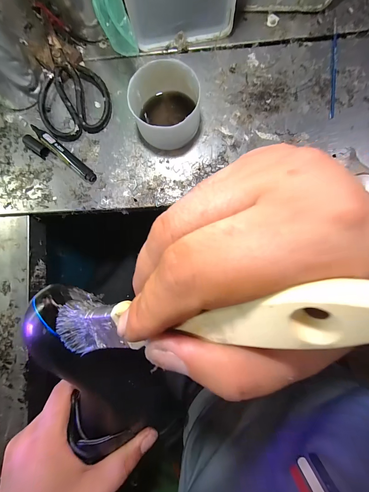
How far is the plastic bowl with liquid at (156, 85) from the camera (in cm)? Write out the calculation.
Edge pixels: (166, 58), (166, 151)
Physical size across the view ≈ 12.8 cm
Apparent size = 151 - 58 = 93 px
Focal length ≈ 230 px
Depth = focal length × physical size / apparent size = 230 × 12.8 / 93 = 31.7 cm
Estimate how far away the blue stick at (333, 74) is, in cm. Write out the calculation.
Edge pixels: (334, 18), (332, 118)
Physical size across the view ≈ 14.8 cm
Apparent size = √((334 - 332)² + (118 - 18)²) = 100 px
Depth = focal length × physical size / apparent size = 230 × 14.8 / 100 = 34.0 cm
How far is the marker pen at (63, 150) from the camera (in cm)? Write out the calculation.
Edge pixels: (30, 125), (95, 181)
Physical size across the view ≈ 12.8 cm
Apparent size = √((95 - 30)² + (181 - 125)²) = 86 px
Depth = focal length × physical size / apparent size = 230 × 12.8 / 86 = 34.2 cm
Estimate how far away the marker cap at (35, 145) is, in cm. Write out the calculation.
Edge pixels: (22, 137), (48, 155)
Physical size across the view ≈ 4.7 cm
Apparent size = √((48 - 22)² + (155 - 137)²) = 32 px
Depth = focal length × physical size / apparent size = 230 × 4.7 / 32 = 33.8 cm
